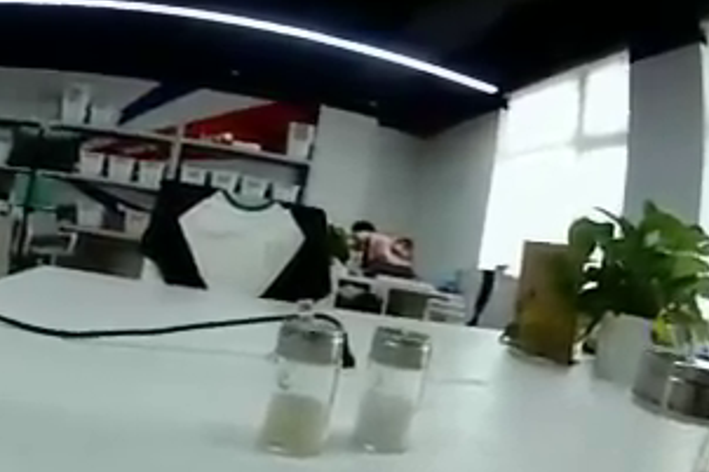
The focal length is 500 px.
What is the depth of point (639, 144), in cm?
241.8
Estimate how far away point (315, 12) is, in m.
3.36
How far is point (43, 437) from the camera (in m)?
0.28
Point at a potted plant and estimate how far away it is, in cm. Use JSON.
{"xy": [649, 268], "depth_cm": 79.3}
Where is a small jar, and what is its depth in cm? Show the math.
Position in the image: (311, 344)
Edges: (291, 453), (315, 317)
Size in pixels = √((315 − 291)² + (453 − 317)²) = 138 px
Real size ≈ 9.5 cm
Depth = focal length × real size ÷ size in pixels = 500 × 9.5 ÷ 138 = 34.4 cm
